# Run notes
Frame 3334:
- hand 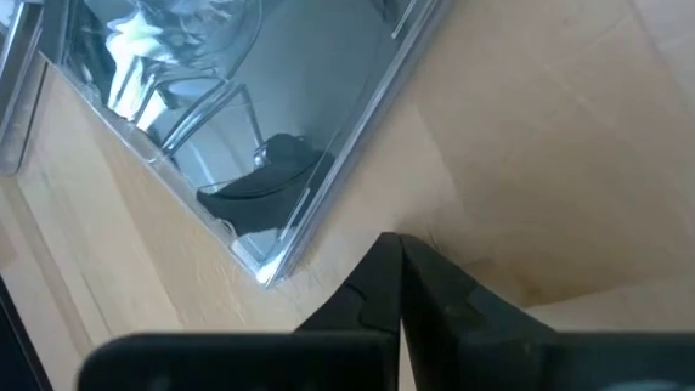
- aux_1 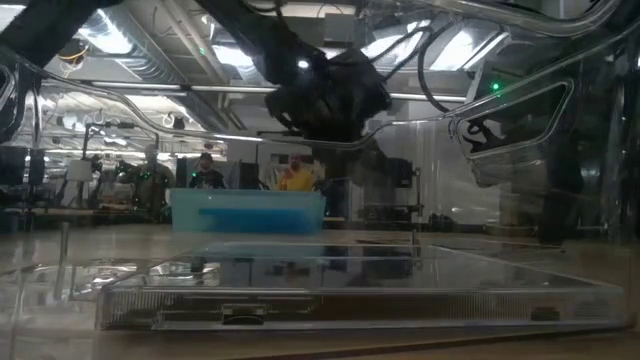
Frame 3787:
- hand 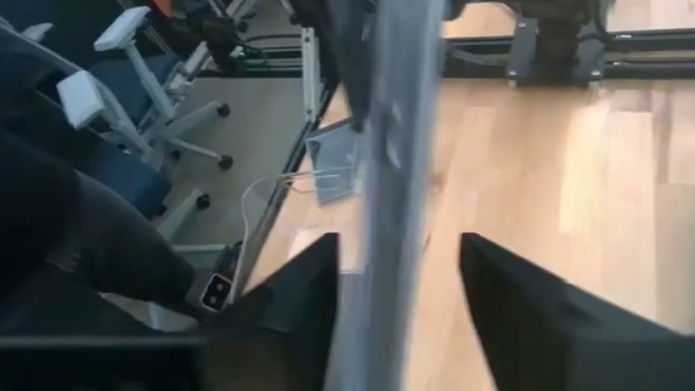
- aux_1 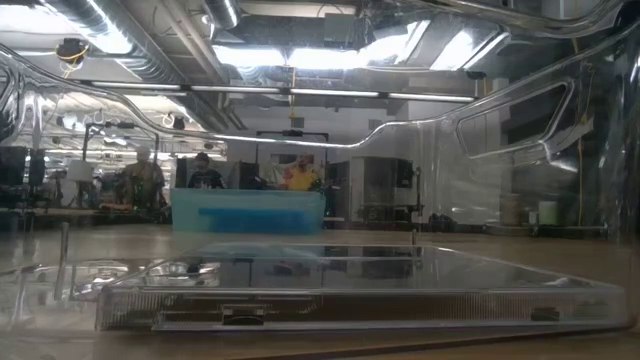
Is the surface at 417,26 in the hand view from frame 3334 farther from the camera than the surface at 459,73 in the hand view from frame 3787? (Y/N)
N
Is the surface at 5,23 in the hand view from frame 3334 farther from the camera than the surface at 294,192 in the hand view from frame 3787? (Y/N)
N
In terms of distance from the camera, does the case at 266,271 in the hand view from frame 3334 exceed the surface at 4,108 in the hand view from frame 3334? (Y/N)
N
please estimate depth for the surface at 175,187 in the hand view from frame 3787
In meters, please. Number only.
1.988
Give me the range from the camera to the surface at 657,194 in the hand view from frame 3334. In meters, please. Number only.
0.073
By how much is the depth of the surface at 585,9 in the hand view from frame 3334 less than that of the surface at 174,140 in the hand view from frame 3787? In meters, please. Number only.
1.923
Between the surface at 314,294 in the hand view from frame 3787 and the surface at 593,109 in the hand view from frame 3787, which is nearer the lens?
surface at 314,294 in the hand view from frame 3787
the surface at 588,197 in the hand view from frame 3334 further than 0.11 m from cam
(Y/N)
N
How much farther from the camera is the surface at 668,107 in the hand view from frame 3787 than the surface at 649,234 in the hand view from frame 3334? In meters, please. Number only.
0.393
